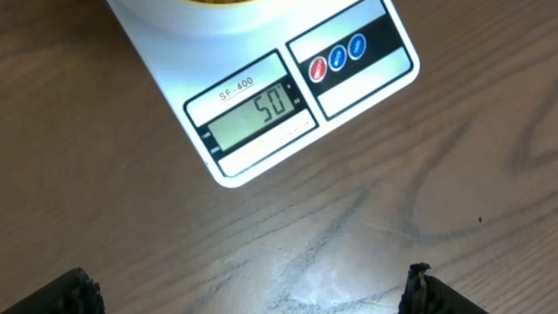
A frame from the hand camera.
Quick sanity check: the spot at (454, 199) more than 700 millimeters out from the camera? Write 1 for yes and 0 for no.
0

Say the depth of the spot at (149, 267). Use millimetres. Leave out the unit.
282

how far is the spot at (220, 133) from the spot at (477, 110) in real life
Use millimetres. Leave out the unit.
178

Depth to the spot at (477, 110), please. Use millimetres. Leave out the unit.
308

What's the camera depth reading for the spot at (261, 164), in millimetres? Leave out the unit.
273

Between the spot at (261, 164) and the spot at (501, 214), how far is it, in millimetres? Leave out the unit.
174

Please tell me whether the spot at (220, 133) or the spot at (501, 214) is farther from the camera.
spot at (501, 214)

